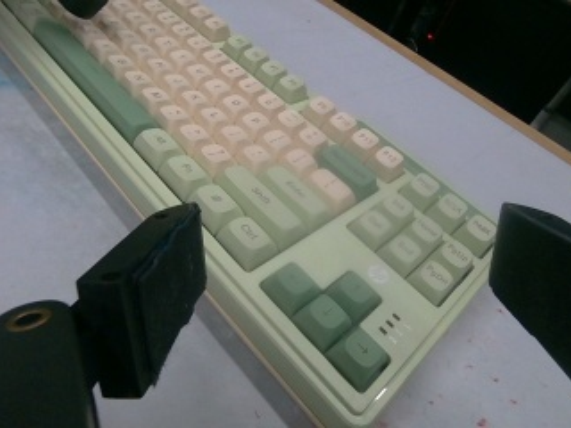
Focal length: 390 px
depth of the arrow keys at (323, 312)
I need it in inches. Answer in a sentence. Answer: The arrow keys at (323, 312) have a depth from the camera of 5.9 inches.
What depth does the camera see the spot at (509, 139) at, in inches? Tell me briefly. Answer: The depth of the spot at (509, 139) is 14.8 inches.
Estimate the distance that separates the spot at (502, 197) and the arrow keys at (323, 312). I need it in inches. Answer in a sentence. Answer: A straight line from the spot at (502, 197) to the arrow keys at (323, 312) would be 8.9 inches long.
